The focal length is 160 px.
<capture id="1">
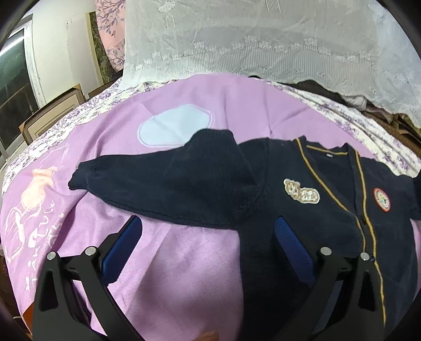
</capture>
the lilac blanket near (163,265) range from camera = 0.128 metres
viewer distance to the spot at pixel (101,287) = 0.041 metres
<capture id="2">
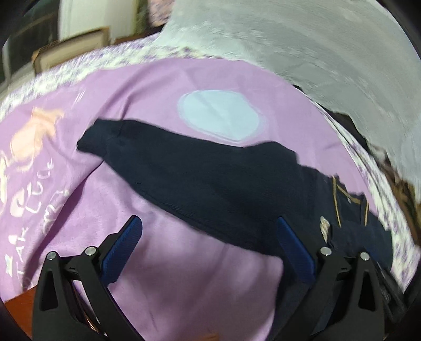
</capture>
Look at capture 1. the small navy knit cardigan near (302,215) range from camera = 0.159 metres
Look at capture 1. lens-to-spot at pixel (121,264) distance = 0.074 metres
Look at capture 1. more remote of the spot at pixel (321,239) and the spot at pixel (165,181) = the spot at pixel (165,181)
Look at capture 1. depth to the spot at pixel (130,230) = 0.093 metres
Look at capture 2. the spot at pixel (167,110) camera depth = 0.265 metres
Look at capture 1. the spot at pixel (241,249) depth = 0.138 metres
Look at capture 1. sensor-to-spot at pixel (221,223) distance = 0.156 metres
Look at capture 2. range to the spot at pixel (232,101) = 0.321 metres
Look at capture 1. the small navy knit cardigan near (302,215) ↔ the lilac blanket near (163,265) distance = 0.157 metres
